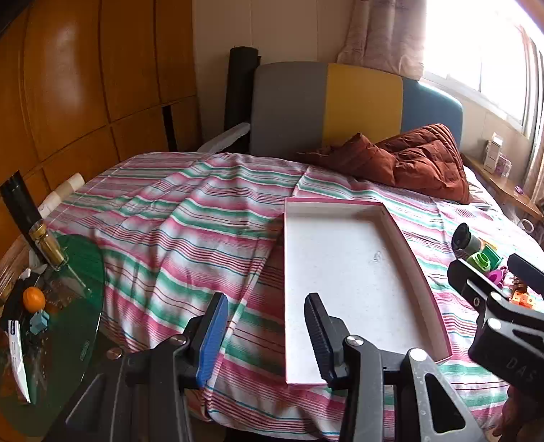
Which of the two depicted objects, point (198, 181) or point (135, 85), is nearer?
point (198, 181)

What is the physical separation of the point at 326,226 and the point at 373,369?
12.40 inches

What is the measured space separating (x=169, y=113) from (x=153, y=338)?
4.066 feet

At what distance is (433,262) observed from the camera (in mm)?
298

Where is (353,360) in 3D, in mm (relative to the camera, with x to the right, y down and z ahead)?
(30, 49, 64)

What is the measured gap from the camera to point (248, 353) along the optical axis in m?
0.20

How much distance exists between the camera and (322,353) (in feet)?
0.24

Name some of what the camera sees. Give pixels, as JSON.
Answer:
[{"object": "jar", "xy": [50, 245]}, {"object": "green glass side table", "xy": [73, 311]}]

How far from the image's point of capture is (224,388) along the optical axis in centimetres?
17.0

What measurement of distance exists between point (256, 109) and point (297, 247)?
3.145ft

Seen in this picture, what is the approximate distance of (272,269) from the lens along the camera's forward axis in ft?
0.94

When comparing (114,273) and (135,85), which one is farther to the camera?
(135,85)

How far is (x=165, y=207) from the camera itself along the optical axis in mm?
427

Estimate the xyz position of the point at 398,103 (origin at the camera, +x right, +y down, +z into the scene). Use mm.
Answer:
(598, -570, 816)

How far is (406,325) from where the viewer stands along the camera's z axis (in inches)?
8.26

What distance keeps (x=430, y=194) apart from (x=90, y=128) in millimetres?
1212

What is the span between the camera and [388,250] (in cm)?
31.4

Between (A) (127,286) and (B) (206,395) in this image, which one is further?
(A) (127,286)
